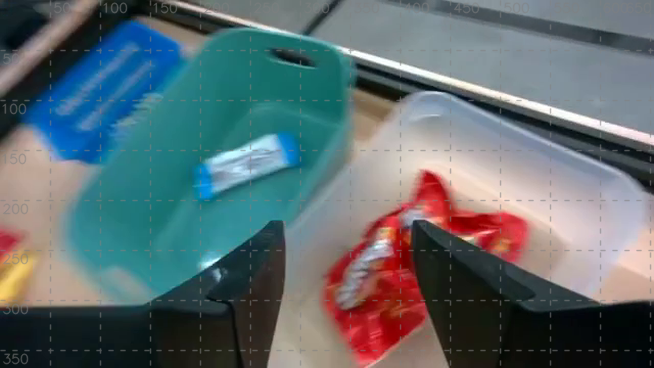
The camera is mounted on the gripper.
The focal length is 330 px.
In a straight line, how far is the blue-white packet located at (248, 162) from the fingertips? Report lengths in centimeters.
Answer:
About 18.9 centimetres from the blue-white packet located at (248, 162).
